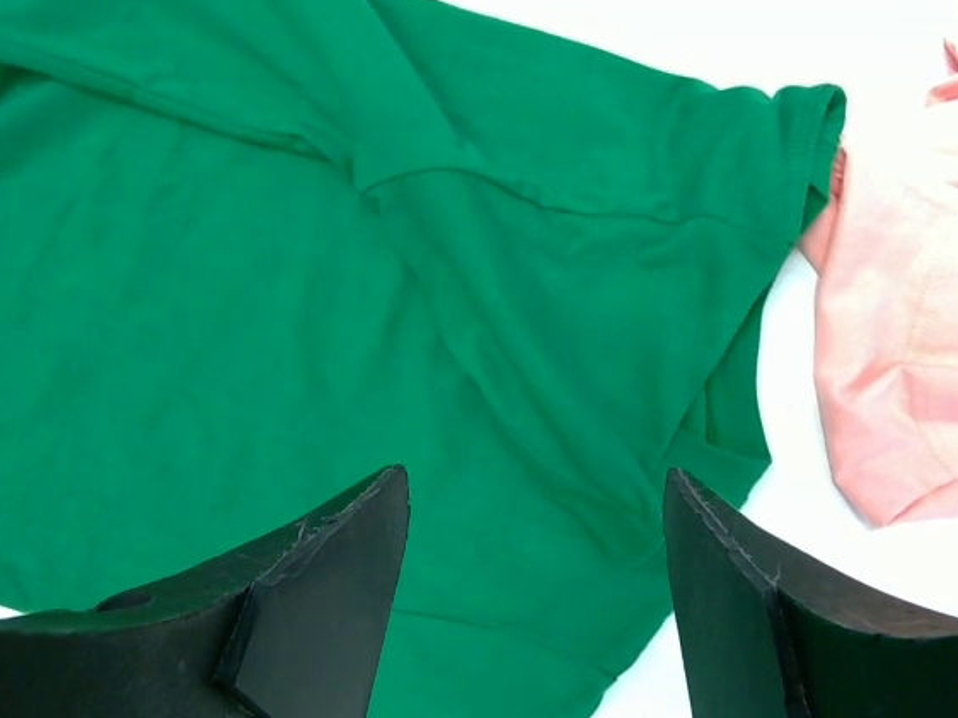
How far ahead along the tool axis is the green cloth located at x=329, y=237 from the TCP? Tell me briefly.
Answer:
15.6 centimeters more.
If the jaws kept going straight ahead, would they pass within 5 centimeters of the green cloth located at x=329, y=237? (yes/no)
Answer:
no
